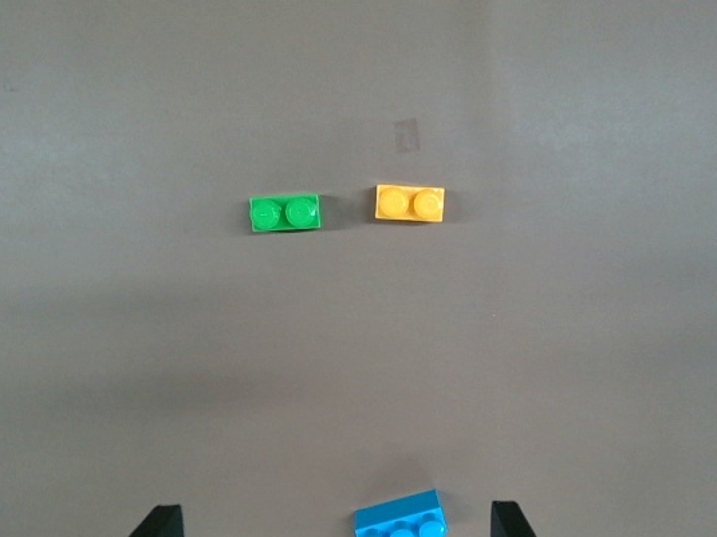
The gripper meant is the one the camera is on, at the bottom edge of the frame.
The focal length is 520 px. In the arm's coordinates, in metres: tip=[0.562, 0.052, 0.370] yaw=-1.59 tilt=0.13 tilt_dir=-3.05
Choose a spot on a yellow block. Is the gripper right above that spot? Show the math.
Yellow block: pixel (410, 202)
Where the gripper would land: (357, 297)
Gap right in the picture ≈ 0.052 m
Gap up in the picture ≈ 0.094 m
Picture right, in the arm's axes = (cos(yaw), sin(yaw)) = (cos(-1.59), sin(-1.59)) = (-0.019, -1.000)
Picture up, in the arm's axes = (-sin(yaw), cos(yaw)) = (1.000, -0.019)
Move = gap right × picture right + gap up × picture up = 0.052 × (-0.019, -1.000) + 0.094 × (1.000, -0.019) = (0.093, -0.054) m
Goal = tip + move = (0.562, 0.052) + (0.093, -0.054) = (0.655, -0.002) m
Length of the move = √(0.093² + (-0.054)²) = 0.108 m
Lined up (within 0.02 m)? 0.108 ≥ 0.02, so no
